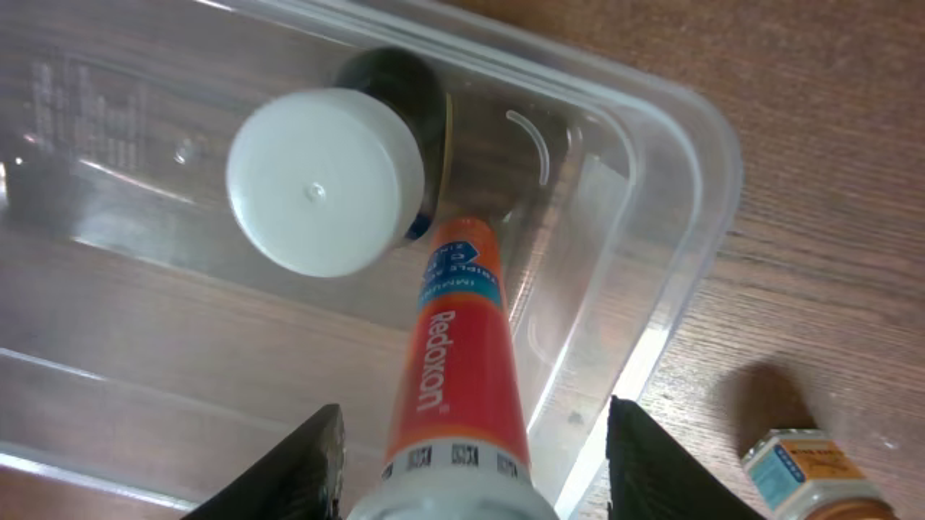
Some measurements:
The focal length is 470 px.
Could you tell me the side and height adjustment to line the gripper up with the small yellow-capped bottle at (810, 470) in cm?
14.9 cm right and 9.2 cm down.

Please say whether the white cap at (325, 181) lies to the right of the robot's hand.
no

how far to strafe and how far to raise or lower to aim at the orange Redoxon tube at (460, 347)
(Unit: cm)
Needs 0.0 cm right and 1.3 cm up to point at the orange Redoxon tube at (460, 347).

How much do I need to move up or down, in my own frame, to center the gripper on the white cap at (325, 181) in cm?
Approximately 5.2 cm up.

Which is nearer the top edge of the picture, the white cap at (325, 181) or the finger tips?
The white cap at (325, 181) is closer to the top edge than the finger tips.

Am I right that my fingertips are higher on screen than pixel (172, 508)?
Yes.

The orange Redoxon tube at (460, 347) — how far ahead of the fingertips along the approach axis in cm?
About 1.0 cm, forward only.

